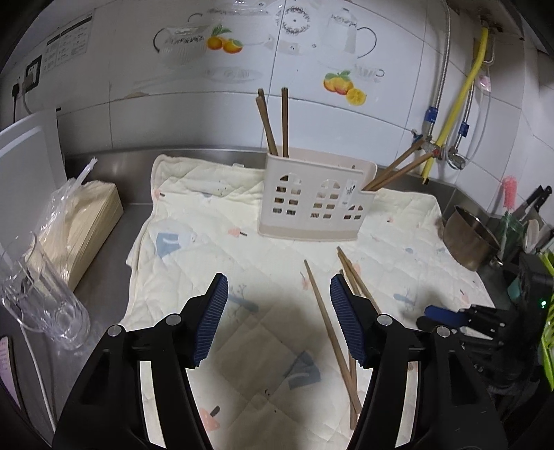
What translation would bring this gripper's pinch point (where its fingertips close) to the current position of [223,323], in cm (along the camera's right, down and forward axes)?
(-6.5, 8.2, 9.5)

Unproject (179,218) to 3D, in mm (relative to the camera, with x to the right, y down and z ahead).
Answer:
(-175, -9, 347)

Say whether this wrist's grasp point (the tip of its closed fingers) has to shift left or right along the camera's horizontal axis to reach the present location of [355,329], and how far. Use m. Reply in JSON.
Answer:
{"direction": "right", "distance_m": 0.032}

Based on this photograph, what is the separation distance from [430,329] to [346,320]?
16.6 centimetres

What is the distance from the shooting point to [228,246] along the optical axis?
329mm

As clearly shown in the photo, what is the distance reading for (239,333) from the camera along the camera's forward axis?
0.218 meters

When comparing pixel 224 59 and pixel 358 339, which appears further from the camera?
pixel 224 59

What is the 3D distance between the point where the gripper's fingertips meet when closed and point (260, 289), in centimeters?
15.6

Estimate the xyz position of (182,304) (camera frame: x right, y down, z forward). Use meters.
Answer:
(-0.119, 0.100, 0.232)

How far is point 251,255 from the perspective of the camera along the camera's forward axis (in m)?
0.321

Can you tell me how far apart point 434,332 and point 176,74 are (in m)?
0.458

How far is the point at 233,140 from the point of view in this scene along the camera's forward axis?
15.22 inches

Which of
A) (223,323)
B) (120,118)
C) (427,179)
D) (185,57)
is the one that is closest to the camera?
(223,323)

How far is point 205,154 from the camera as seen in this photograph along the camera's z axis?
36.4 centimetres

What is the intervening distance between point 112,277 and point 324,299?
1.037 ft

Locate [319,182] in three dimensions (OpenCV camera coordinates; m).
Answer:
(0.059, -0.060, 0.305)

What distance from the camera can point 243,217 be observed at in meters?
0.388

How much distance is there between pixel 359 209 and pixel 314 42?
0.324 metres

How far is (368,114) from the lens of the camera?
387 mm

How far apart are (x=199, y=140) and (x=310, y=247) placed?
0.954 ft

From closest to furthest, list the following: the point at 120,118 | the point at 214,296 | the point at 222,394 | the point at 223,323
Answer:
the point at 214,296 < the point at 222,394 < the point at 223,323 < the point at 120,118

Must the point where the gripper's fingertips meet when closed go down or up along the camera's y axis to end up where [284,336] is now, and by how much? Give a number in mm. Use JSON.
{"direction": "down", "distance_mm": 97}

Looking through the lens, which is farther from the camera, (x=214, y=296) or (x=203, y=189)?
(x=203, y=189)

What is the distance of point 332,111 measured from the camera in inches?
14.84

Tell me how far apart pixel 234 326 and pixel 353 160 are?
326mm

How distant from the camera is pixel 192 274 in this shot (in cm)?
27.2

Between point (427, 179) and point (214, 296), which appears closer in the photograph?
point (214, 296)
